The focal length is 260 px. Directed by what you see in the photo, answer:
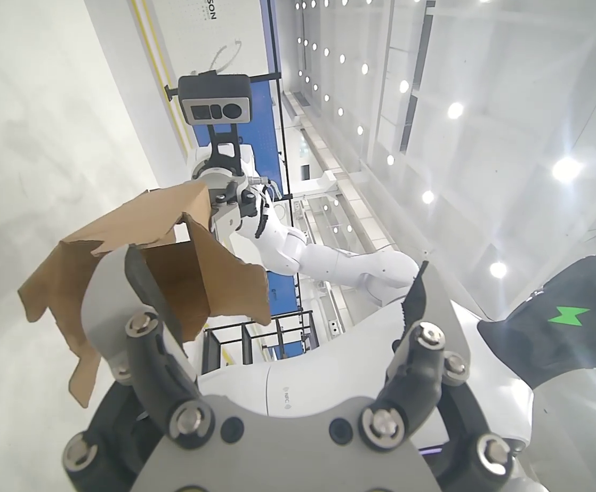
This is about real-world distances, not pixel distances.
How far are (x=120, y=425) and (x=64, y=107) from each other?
446mm

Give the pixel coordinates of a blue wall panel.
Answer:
[276,28]

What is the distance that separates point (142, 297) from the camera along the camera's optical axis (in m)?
0.086

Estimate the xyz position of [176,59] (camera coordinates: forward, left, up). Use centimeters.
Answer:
(237.7, 118.0, 180.8)

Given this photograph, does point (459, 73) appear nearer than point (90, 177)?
No

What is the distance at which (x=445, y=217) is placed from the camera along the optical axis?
15.233 ft

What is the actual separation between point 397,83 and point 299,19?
148.44 inches

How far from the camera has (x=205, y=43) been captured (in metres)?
2.316

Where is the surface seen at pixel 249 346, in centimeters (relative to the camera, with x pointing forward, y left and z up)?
(245.0, 47.1, -97.8)

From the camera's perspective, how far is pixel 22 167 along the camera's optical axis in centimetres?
24.6

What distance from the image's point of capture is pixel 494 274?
3943 mm

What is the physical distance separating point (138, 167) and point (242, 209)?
41.0cm

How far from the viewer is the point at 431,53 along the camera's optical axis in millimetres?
4246

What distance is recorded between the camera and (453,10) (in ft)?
12.010

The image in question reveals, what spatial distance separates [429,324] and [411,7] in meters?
6.192

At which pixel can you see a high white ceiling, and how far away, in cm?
(496, 46), 329.0 cm

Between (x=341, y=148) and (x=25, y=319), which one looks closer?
(x=25, y=319)

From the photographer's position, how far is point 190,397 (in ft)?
0.208

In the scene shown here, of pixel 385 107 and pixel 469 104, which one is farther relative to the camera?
pixel 385 107
